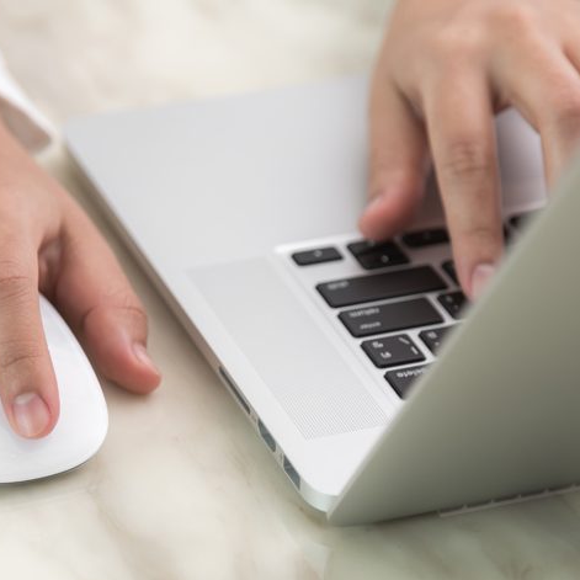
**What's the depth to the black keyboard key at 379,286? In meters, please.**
About 0.570 meters

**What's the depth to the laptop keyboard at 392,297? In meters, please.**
About 0.565 meters

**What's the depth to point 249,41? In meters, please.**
About 0.777 meters

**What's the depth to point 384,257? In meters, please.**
About 0.587 meters

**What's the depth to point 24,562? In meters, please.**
About 0.488 meters

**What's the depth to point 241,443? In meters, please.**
About 0.533 meters

